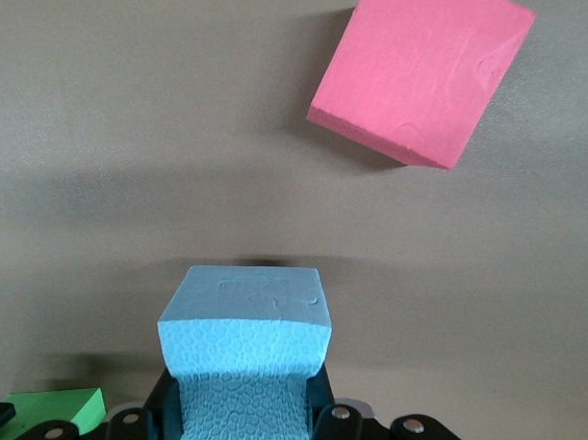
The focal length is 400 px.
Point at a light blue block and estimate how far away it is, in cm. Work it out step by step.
Pixel: (245, 332)
Opposite edges: (168, 367), (318, 370)
Apparent span = sqrt((318 - 168)^2 + (370 - 367)^2) = 150 px
Physical span ≈ 5.2 cm
Distance from the camera = focal length * physical span / apparent span = 400 * 5.2 / 150 = 13.9 cm
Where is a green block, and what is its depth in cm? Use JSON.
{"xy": [80, 407], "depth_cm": 22.2}
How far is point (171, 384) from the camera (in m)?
0.137
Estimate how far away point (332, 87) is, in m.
0.150
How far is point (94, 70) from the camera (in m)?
0.208
